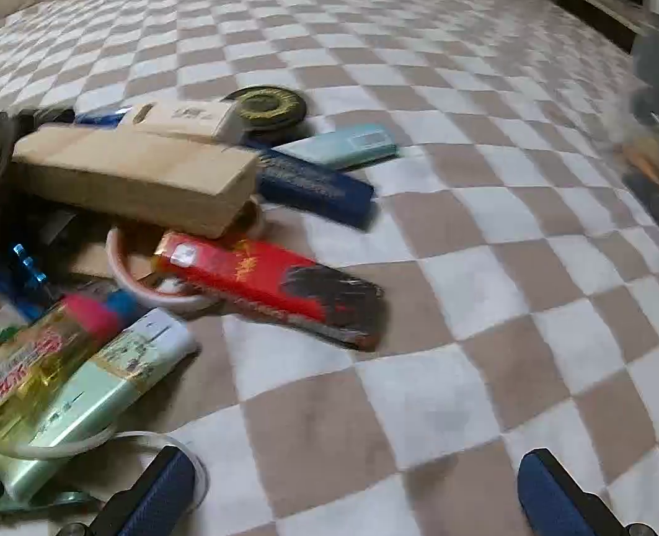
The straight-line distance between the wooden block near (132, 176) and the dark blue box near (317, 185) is 78 millimetres.
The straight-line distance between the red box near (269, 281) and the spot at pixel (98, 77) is 281 millimetres.
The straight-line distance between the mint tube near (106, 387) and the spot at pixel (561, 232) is 227 millimetres.
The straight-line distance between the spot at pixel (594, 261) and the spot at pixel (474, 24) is 423 millimetres.
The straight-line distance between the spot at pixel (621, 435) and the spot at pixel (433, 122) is 209 millimetres.
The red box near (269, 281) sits 130 millimetres from the camera.
